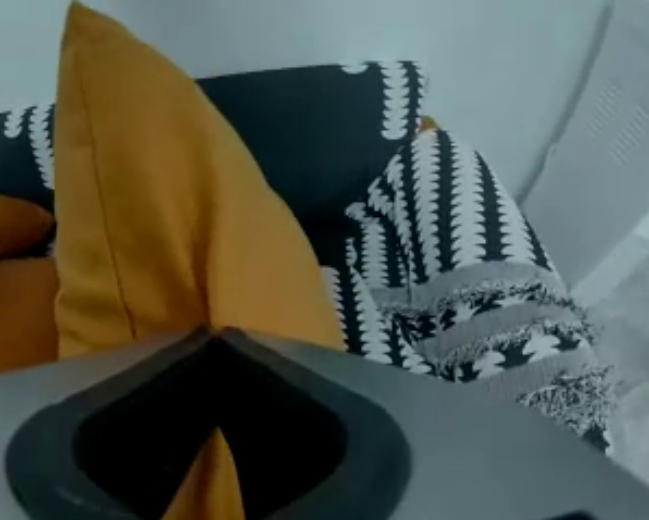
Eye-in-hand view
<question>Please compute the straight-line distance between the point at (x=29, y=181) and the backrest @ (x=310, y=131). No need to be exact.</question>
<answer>It's about 58cm.</answer>
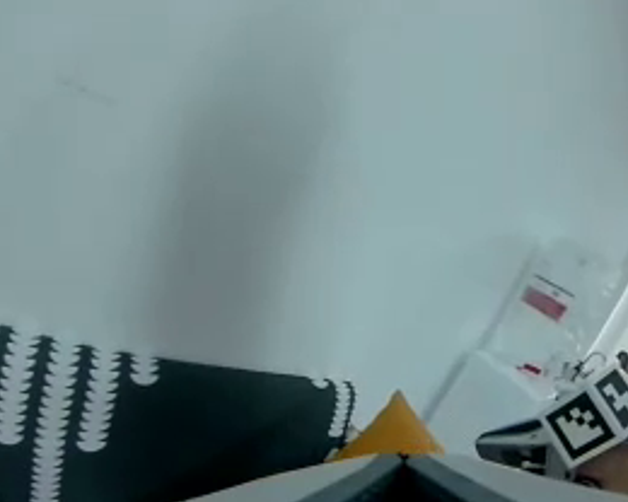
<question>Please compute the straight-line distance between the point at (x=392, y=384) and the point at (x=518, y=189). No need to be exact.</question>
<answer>It's about 70cm.</answer>
